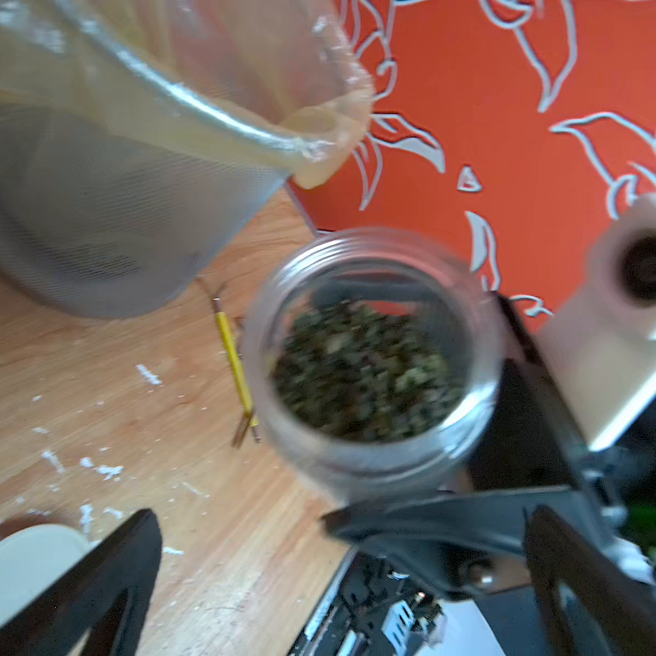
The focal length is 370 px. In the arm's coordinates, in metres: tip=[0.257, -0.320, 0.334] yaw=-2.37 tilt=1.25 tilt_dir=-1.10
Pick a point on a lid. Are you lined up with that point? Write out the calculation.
Lid: pixel (25, 563)
Spot straight below the gripper: (69, 591)
Gap right in the image ≈ -0.036 m
Gap up in the image ≈ 0.013 m
Image right, in the arm's axes = (cos(yaw), sin(yaw)) = (cos(-2.37), sin(-2.37)) = (-0.717, -0.697)
Image up, in the arm's axes = (-sin(yaw), cos(yaw)) = (0.697, -0.717)
Move = gap right × image right + gap up × image up = -0.036 × (-0.717, -0.697) + 0.013 × (0.697, -0.717) = (0.035, 0.016) m
Goal = tip + move = (0.257, -0.320) + (0.035, 0.016) = (0.292, -0.304) m
Length of the move = √(0.035² + 0.016²) = 0.038 m
Lined up (within 0.02 m)? 0.038 ≥ 0.02, so no
